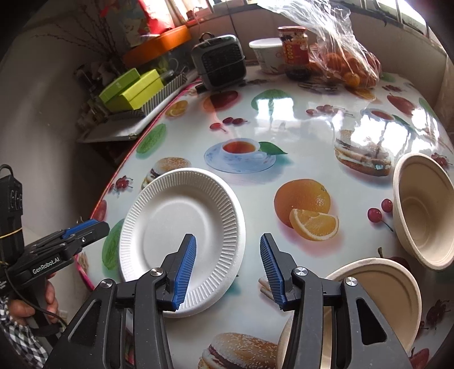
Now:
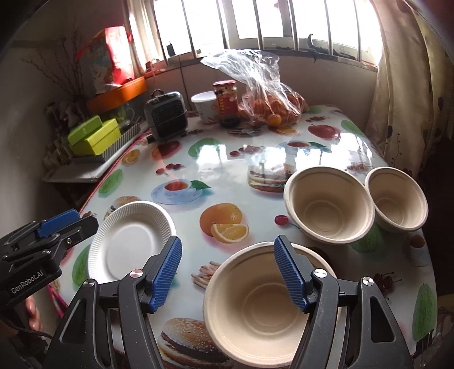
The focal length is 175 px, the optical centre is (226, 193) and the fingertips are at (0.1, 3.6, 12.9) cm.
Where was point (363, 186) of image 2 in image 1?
out of view
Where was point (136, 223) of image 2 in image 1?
[183, 198]
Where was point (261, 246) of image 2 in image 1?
[366, 265]
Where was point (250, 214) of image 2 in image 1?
[340, 201]
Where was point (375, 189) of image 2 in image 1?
out of view
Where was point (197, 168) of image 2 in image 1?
[265, 125]
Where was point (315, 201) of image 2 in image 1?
[408, 197]
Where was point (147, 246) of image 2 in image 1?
[199, 230]
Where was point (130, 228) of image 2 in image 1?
[174, 205]
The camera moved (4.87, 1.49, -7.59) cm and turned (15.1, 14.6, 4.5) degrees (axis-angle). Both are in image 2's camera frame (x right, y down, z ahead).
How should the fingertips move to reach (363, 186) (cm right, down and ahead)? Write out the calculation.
Match in image 1: out of view, so can't triangulate
Depth ≈ 19.5 cm
Right of the camera ≈ 19.7 cm
Down from the camera ≈ -1.0 cm
Offset = (right, down, depth) − fingertips = (19.7, -1.0, 19.5) − (0.1, 3.6, 12.9) = (19.6, -4.6, 6.6) cm
Between the fingers? no
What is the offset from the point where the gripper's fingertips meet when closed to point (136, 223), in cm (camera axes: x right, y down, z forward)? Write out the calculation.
Match in image 1: (183, 198)
Lens distortion: too large to triangulate
Depth ≈ 25.7 cm
Right of the camera ≈ -14.7 cm
Down from the camera ≈ 4.9 cm
Offset = (right, down, depth) − fingertips = (-14.7, 4.9, 25.7) − (0.1, 3.6, 12.9) = (-14.8, 1.3, 12.8) cm
Between the fingers? no
